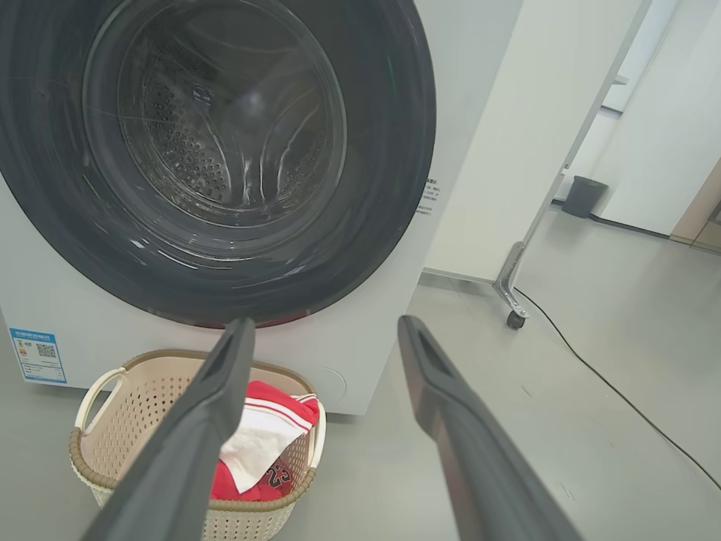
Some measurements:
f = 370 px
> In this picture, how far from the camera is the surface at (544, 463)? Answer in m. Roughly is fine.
0.64 meters.
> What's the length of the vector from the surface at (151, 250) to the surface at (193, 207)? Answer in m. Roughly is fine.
0.07 meters.
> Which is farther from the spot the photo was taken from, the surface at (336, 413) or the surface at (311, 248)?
The surface at (336, 413).
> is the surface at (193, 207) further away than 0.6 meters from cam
No.
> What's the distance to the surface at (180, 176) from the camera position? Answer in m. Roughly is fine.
0.41 meters.
